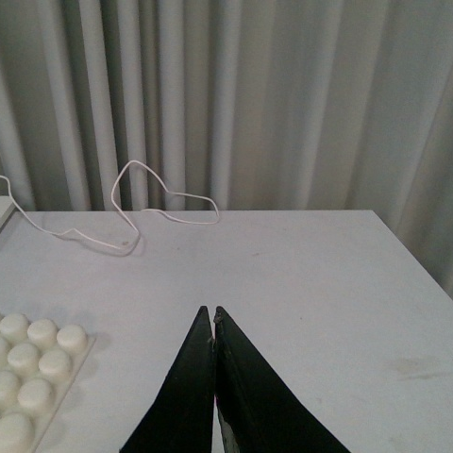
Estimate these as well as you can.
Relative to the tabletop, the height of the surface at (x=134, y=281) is 0.0cm.
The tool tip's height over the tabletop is 21.8cm.
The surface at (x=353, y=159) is 7.0cm above the tabletop.
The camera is 29.0cm above the tabletop.
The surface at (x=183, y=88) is 18.3cm above the tabletop.
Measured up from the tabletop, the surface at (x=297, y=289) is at 0.0cm.
